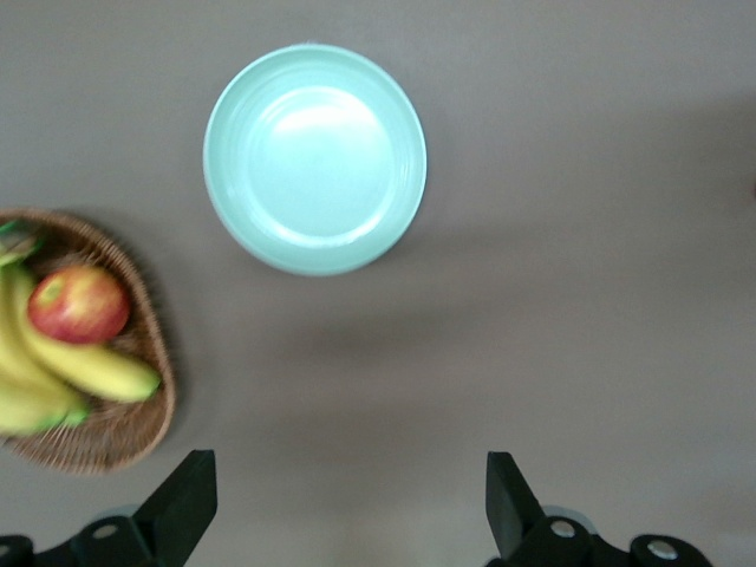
### Right or left: which way to slide the gripper toward the plate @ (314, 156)? Tell me briefly.
Left.

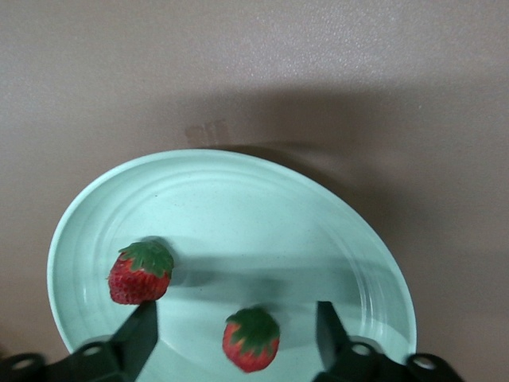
### Right or left: which way to slide the gripper toward the plate @ (334, 239)? Tell me briefly.
Right.

